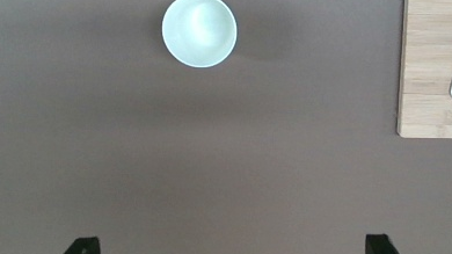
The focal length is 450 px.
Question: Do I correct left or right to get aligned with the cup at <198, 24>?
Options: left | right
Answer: left

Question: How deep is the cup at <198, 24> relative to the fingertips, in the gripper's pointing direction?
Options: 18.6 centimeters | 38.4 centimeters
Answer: 38.4 centimeters

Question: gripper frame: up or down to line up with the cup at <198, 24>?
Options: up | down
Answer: up

